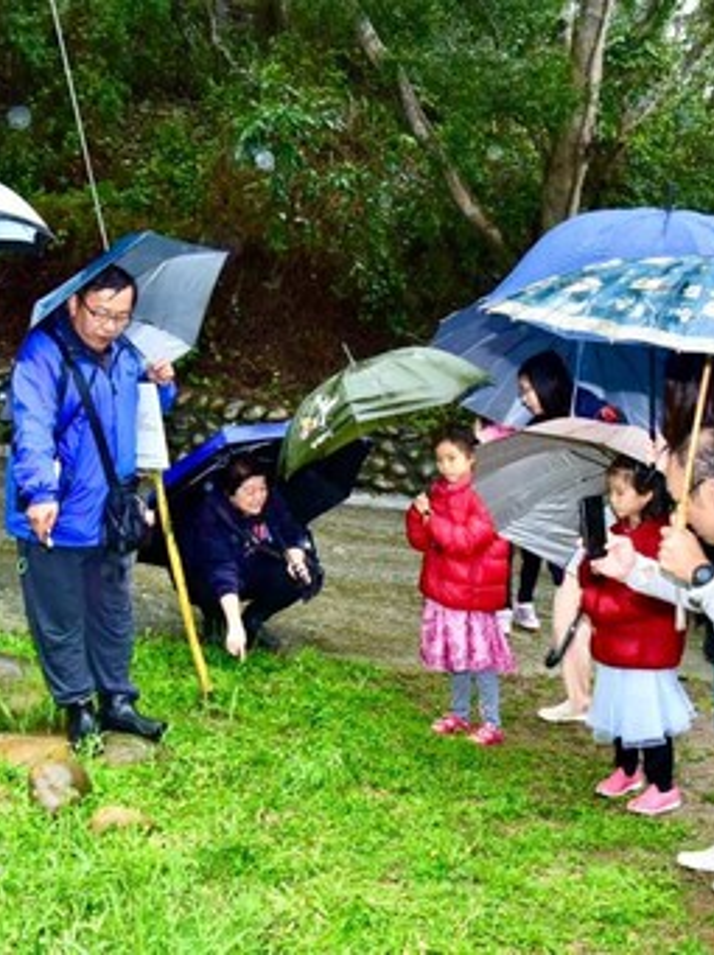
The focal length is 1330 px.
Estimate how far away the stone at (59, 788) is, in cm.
444.5
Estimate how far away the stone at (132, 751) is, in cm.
494.5
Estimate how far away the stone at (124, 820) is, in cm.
428.1
